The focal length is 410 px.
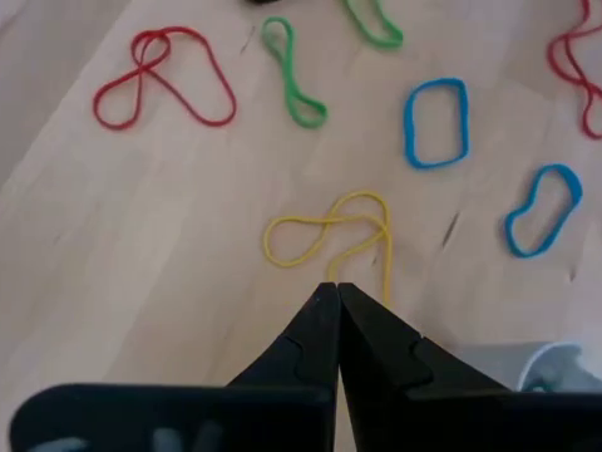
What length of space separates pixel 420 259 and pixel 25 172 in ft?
0.742

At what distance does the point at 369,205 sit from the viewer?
0.807 ft

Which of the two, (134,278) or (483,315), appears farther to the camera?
(483,315)

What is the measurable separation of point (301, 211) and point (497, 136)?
0.477ft

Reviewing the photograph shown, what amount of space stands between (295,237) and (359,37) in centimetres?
14.2

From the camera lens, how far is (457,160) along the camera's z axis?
0.263 m

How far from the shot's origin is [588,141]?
290mm

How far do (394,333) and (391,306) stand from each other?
16.6cm

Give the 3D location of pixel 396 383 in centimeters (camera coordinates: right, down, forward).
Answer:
(1.4, 2.3, 5.9)

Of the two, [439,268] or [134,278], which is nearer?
[134,278]

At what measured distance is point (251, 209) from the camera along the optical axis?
0.230m

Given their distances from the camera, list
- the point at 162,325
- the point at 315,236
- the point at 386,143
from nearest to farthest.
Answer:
the point at 162,325 → the point at 315,236 → the point at 386,143

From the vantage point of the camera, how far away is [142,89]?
9.13 inches

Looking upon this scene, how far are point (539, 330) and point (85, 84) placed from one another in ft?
1.003

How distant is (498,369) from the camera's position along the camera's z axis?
0.174m

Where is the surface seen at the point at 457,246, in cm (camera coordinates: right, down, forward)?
(9.5, 1.3, 25.2)

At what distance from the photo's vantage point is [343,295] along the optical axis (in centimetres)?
9.5

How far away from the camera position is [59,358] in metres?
0.195

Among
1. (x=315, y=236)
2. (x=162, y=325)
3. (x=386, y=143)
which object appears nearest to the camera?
(x=162, y=325)

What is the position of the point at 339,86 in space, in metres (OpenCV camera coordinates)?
(0.024, -0.088, 0.258)

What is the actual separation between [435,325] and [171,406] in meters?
0.227

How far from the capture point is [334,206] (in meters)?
0.240
